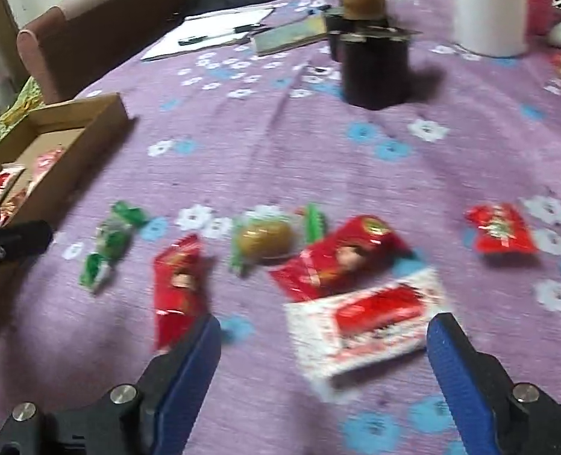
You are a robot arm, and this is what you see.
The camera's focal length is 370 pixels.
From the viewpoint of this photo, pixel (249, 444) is 14 cm away.
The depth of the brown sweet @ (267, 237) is 20 cm.
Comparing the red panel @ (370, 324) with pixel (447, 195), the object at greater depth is pixel (447, 195).
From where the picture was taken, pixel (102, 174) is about 32 cm away.
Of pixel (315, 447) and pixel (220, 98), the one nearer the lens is pixel (315, 447).
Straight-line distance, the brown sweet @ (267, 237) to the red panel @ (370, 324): 8 cm.
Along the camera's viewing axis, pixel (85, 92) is 51 cm out.
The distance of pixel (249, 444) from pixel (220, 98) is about 31 cm.
